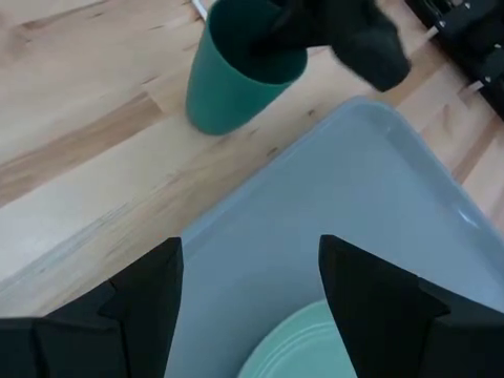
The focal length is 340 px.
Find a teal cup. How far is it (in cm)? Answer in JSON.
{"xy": [238, 80], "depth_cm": 22.8}
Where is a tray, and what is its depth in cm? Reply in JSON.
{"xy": [357, 185], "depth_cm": 36.4}
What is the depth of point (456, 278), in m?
0.375
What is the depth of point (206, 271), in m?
0.274
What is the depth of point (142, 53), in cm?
32.1
